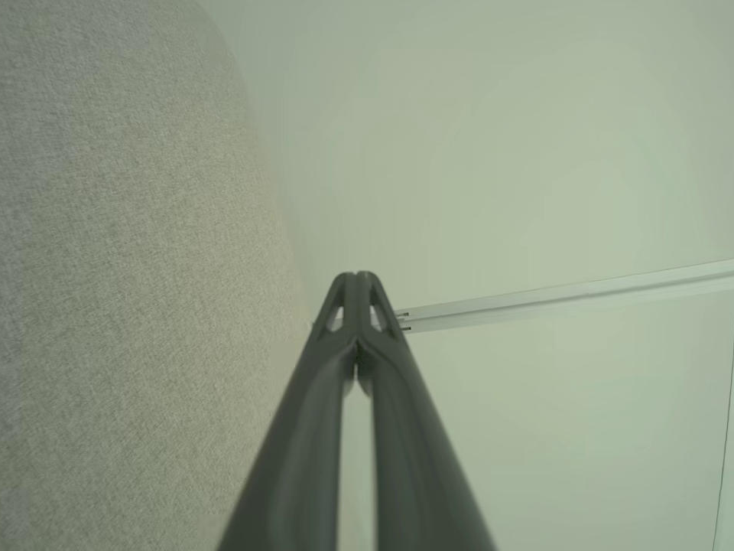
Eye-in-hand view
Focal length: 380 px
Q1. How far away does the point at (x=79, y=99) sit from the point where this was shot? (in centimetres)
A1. 18.9 cm

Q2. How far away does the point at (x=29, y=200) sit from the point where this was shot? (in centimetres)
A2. 15.7 cm

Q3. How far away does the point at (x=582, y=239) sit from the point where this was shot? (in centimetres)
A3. 80.1 cm

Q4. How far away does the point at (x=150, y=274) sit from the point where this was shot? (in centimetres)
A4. 22.5 cm

